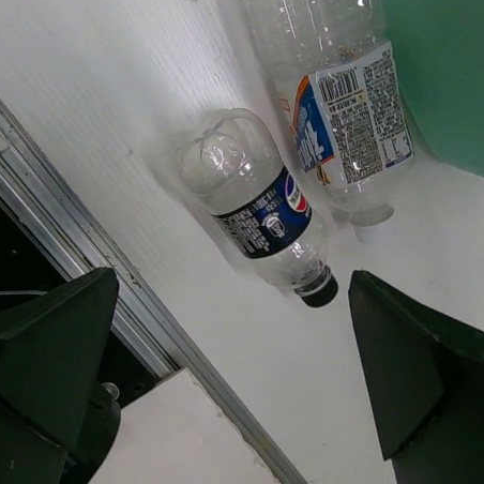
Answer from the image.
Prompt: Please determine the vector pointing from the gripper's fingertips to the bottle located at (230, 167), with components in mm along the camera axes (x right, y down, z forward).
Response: (-3, -54, 97)

